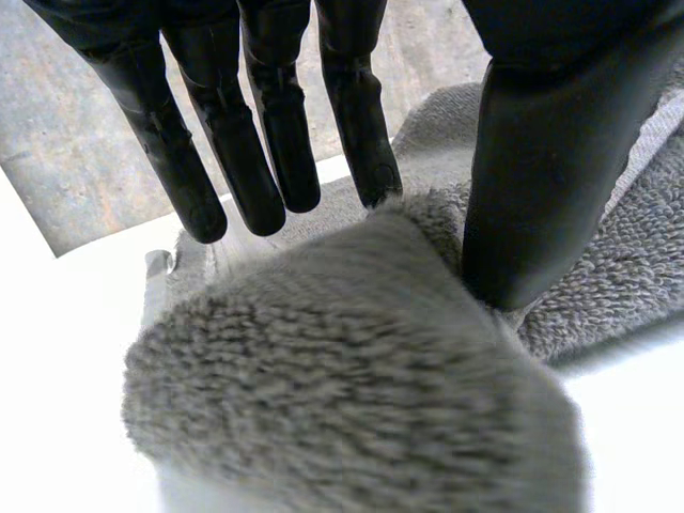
**How far is the surface at (320, 100) from me, looking through this camera? No need to be exact.**
about 25 inches

**i need the depth for the surface at (3, 241)
No need to be exact.**
about 19 inches

**Judging from the image, how far is the surface at (37, 28) from the surface at (102, 241)? No need to be exact.**
about 11 inches

**Find the real distance, not the image one, between the surface at (80, 208) and the surface at (320, 100). No need to be exact.**
about 15 inches

**Along the viewing direction, how far away is the surface at (37, 28)? No need to be exact.**
about 20 inches

**please estimate depth for the surface at (31, 125)
No need to be exact.**
about 21 inches

**I'd like the distance from the camera to the surface at (102, 241). No need to be exact.**
about 23 inches

